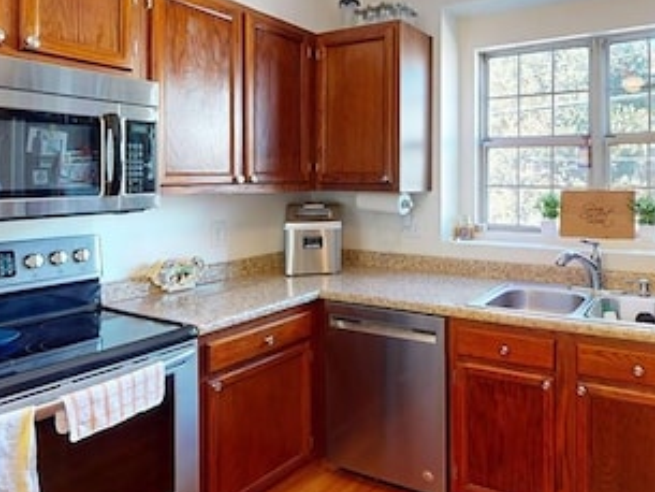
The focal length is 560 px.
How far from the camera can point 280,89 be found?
277 cm

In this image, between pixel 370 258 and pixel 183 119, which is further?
pixel 370 258

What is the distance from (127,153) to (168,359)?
0.69m

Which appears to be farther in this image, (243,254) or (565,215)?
(243,254)

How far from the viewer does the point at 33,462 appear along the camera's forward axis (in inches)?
61.4

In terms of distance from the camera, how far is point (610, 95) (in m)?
2.56

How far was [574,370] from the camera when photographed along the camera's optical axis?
6.09ft

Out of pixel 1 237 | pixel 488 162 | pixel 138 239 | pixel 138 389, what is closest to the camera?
pixel 138 389

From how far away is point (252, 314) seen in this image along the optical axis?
223 centimetres

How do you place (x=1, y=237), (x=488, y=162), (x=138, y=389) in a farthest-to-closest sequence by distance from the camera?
(x=488, y=162), (x=1, y=237), (x=138, y=389)

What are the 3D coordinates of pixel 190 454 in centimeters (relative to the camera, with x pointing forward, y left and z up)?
(201, 43, -69)

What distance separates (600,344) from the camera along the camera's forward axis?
1.79 m

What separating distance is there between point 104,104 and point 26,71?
22 centimetres

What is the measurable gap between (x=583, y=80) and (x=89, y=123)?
2158mm

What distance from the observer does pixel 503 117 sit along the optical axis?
2.94 meters

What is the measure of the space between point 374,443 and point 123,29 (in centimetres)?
184

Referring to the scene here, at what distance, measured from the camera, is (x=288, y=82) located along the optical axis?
2.81m

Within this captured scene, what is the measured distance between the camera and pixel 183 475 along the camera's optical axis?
6.52ft

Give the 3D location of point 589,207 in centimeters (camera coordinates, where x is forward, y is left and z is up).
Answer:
(229, -115, 17)

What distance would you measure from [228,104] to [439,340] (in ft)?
4.32

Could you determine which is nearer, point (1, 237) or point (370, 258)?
point (1, 237)

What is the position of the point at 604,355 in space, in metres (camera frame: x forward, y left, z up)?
(1.78, -0.96, -0.38)

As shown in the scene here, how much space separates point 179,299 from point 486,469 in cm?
141
